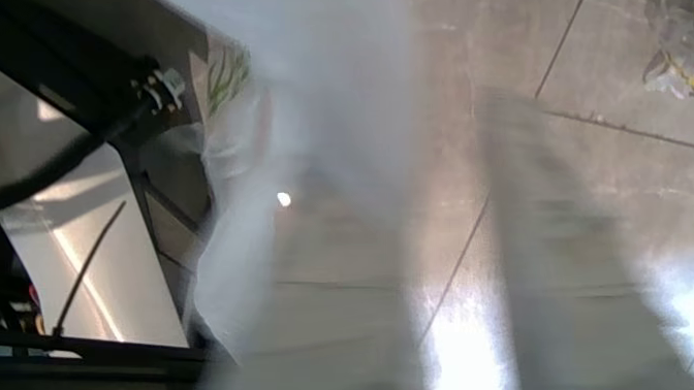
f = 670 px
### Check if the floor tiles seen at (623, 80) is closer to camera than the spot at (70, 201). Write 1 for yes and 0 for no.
0

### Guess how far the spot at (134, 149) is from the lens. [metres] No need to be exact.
0.46 m.

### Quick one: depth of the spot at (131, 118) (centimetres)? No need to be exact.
45 cm.

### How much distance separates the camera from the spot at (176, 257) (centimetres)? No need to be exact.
53 cm.

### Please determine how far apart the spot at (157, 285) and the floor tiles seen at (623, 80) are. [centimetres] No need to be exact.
49 cm.

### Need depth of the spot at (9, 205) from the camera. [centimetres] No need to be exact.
45 cm.

